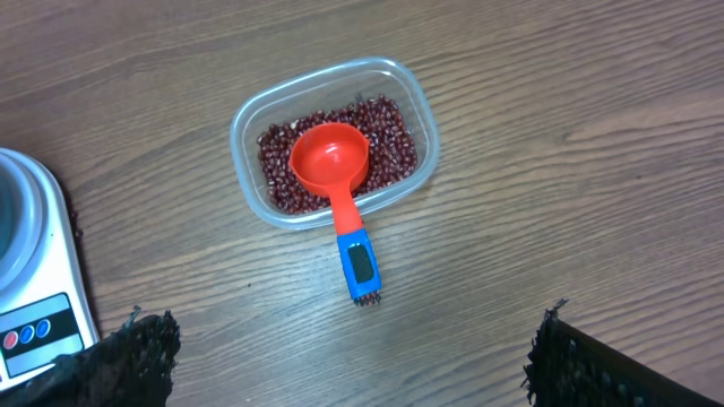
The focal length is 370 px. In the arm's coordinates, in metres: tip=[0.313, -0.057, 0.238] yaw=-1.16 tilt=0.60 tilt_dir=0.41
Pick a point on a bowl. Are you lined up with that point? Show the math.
Bowl: at (325, 89)
Going straight down, the gripper lands at: (359, 292)
Error right in the picture ≈ -0.031 m
Error up in the picture ≈ 0.163 m
Picture right, in the arm's axes = (cos(yaw), sin(yaw)) = (cos(-1.16), sin(-1.16)) = (0.399, -0.917)
Picture up, in the arm's axes = (-sin(yaw), cos(yaw)) = (0.917, 0.399)
Move = error right × picture right + error up × picture up = -0.031 × (0.399, -0.917) + 0.163 × (0.917, 0.399) = (0.137, 0.093) m
Goal = tip + move = (0.313, -0.057) + (0.137, 0.093) = (0.450, 0.036) m
Length of the move = √(0.137² + 0.093²) = 0.166 m
Lined up (within 0.02 m)? 0.166 ≥ 0.02, so no
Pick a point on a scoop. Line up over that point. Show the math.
Scoop: at (330, 150)
Going straight down, the gripper lands at: (359, 292)
Error right in the picture ≈ -0.026 m
Error up in the picture ≈ 0.117 m
Picture right, in the arm's axes = (cos(yaw), sin(yaw)) = (cos(-1.16), sin(-1.16)) = (0.399, -0.917)
Picture up, in the arm's axes = (-sin(yaw), cos(yaw)) = (0.917, 0.399)
Move = error right × picture right + error up × picture up = -0.026 × (0.399, -0.917) + 0.117 × (0.917, 0.399) = (0.097, 0.071) m
Goal = tip + move = (0.313, -0.057) + (0.097, 0.071) = (0.410, 0.014) m
Length of the move = √(0.097² + 0.071²) = 0.120 m
Lined up before the move (within 0.02 m)? 0.120 ≥ 0.02, so no
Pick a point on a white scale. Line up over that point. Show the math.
White scale: at (49, 331)
Going straight down, the gripper lands at: (359, 292)
Error right in the picture ≈ -0.272 m
Error up in the picture ≈ -0.042 m
Picture right, in the arm's axes = (cos(yaw), sin(yaw)) = (cos(-1.16), sin(-1.16)) = (0.399, -0.917)
Picture up, in the arm's axes = (-sin(yaw), cos(yaw)) = (0.917, 0.399)
Move = error right × picture right + error up × picture up = -0.272 × (0.399, -0.917) + (-0.042) × (0.917, 0.399) = (-0.147, 0.233) m
Goal = tip + move = (0.313, -0.057) + (-0.147, 0.233) = (0.166, 0.176) m
Length of the move = √((-0.147)² + 0.233²) = 0.275 m
Lined up before the move (within 0.02 m)? 0.275 ≥ 0.02, so no
